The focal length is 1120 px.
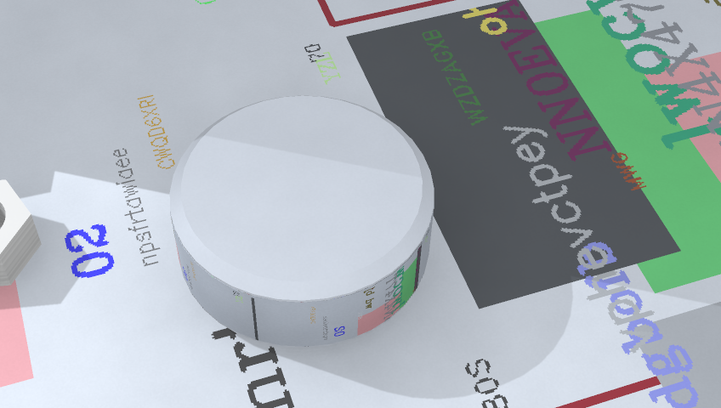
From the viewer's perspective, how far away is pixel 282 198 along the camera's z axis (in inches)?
13.91

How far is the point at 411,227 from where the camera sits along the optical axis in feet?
1.14

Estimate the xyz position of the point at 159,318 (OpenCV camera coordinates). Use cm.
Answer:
(-6.6, 3.7, 36.6)

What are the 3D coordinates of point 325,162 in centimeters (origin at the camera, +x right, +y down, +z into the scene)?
(-1.1, -1.3, 36.3)

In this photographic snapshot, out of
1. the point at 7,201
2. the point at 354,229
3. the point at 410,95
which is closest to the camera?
the point at 354,229

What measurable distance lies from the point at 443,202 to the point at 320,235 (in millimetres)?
69

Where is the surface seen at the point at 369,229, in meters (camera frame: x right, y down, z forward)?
(0.003, 0.008, 0.346)

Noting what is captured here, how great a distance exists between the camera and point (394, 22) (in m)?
0.46

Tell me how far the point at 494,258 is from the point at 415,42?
0.11 metres

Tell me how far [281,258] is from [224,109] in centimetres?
10.5

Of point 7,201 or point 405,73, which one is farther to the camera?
point 405,73

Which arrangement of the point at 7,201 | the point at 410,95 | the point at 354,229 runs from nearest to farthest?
the point at 354,229 < the point at 7,201 < the point at 410,95

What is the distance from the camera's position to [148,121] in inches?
16.56

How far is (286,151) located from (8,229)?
0.311ft

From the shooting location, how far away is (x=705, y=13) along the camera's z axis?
46.4 cm

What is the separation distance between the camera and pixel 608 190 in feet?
1.32

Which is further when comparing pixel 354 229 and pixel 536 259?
pixel 536 259

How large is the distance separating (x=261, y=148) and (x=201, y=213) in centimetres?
3.2

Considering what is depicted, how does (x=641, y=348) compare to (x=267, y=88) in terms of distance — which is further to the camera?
(x=267, y=88)

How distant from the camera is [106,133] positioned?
416 mm

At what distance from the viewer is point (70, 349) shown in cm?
35.8

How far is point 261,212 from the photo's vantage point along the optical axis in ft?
1.15

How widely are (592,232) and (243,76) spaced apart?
147 mm
